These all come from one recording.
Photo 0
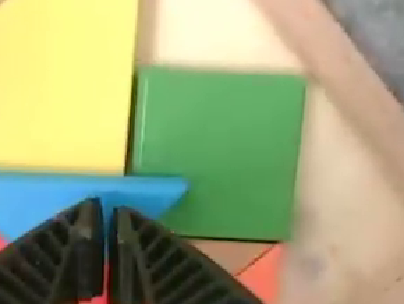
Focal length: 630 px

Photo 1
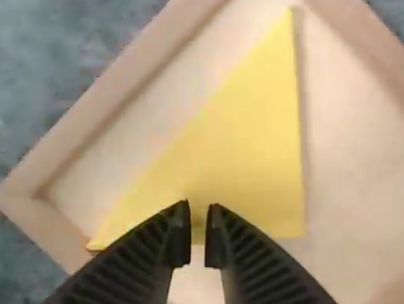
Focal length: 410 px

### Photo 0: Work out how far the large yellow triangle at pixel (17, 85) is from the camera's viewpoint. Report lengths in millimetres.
around 134mm

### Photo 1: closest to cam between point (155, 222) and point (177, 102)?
point (155, 222)

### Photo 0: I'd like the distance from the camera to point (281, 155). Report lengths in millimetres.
around 140mm

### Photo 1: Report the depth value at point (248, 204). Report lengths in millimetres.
around 136mm

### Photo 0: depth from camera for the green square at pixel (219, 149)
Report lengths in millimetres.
around 137mm

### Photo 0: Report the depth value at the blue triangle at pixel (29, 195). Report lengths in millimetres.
around 133mm

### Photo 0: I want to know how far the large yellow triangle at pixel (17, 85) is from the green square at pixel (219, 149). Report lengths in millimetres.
around 46mm

